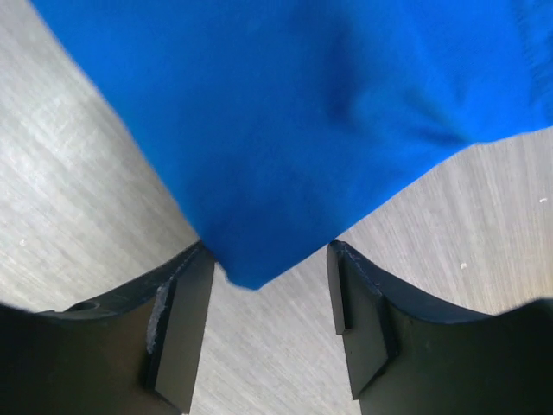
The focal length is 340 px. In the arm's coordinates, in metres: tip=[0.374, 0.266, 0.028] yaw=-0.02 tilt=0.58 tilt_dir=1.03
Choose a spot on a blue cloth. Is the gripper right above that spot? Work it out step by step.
Blue cloth: pixel (282, 116)
Where the gripper would land: (271, 248)
Offset right in the picture ≈ 0.004 m
Offset up in the picture ≈ 0.056 m
Picture right, in the arm's axes = (cos(yaw), sin(yaw)) = (cos(-0.02), sin(-0.02)) = (1.000, -0.020)
Picture up, in the arm's axes = (-sin(yaw), cos(yaw)) = (0.020, 1.000)
Move = offset right × picture right + offset up × picture up = 0.004 × (1.000, -0.020) + 0.056 × (0.020, 1.000) = (0.005, 0.056) m
Goal = tip + move = (0.374, 0.266) + (0.005, 0.056) = (0.379, 0.322) m
Length of the move = √(0.005² + 0.056²) = 0.056 m
Lined up (within 0.02 m)? 0.056 ≥ 0.02, so no
